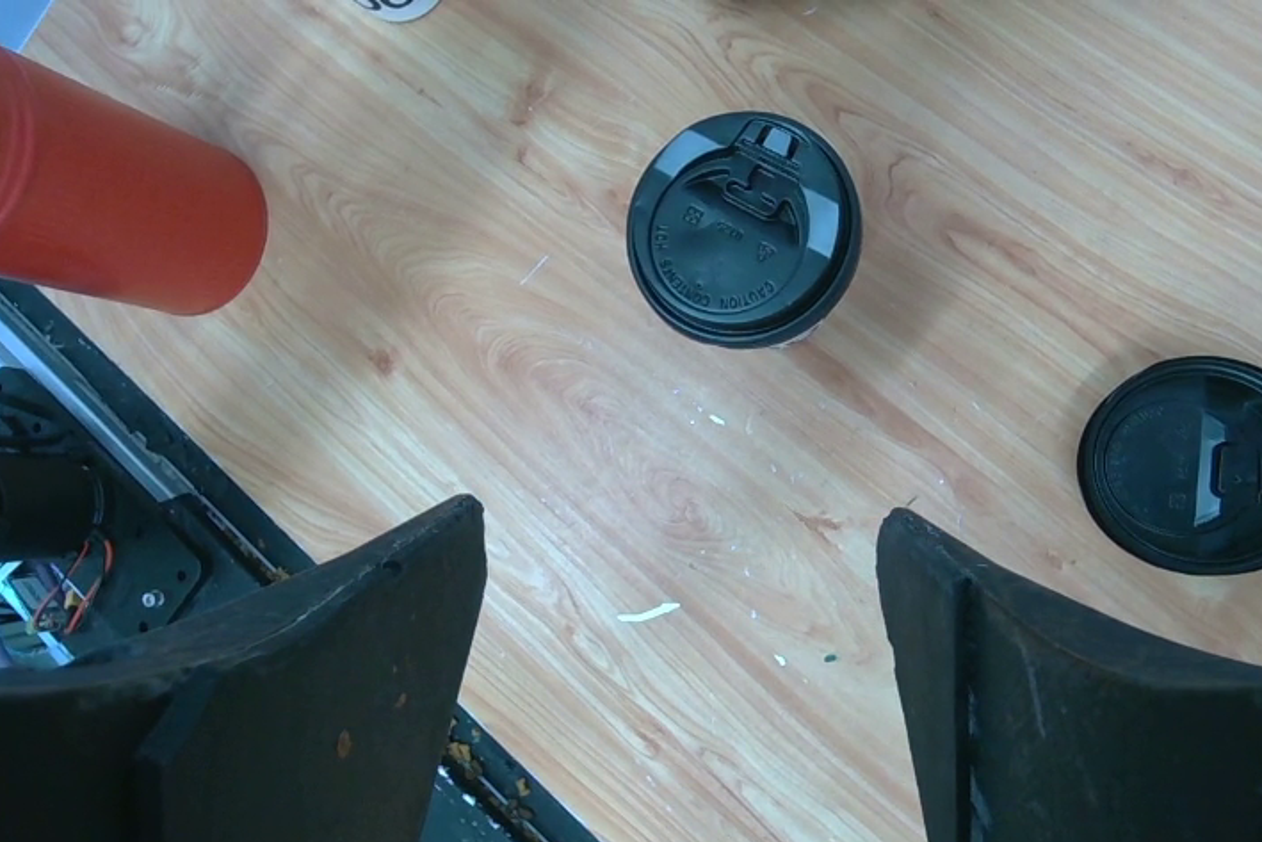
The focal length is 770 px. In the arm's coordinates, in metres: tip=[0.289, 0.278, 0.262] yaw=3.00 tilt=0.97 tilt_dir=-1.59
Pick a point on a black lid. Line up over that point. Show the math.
Black lid: at (1207, 449)
Going straight down, the gripper lands at: (788, 497)
Gap right in the image ≈ 0.183 m
Gap up in the image ≈ 0.020 m
Image right, in the arm's axes = (cos(yaw), sin(yaw)) = (cos(3.00), sin(3.00)) = (-0.990, 0.141)
Image up, in the arm's axes = (-sin(yaw), cos(yaw)) = (-0.141, -0.990)
Move = gap right · image right + gap up · image up = 0.183 · (-0.990, 0.141) + 0.020 · (-0.141, -0.990) = (-0.184, 0.006) m
Target = tip + move = (0.289, 0.278) + (-0.184, 0.006) = (0.105, 0.284) m
Distance to move = √((-0.184)² + 0.006²) = 0.184 m
Lined up to begin with (within 0.02 m)? 0.184 ≥ 0.02, so no
